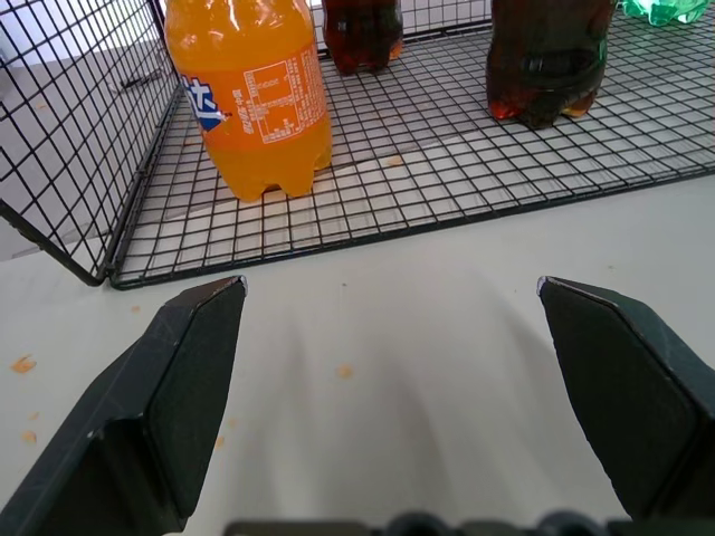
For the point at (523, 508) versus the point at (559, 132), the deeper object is the point at (559, 132).
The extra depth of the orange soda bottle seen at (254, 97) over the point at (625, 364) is 11.9 centimetres.
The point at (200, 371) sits 7.4 centimetres from the camera.
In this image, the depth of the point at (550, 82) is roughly 22.9 centimetres.
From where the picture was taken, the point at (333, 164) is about 25.0 centimetres away.
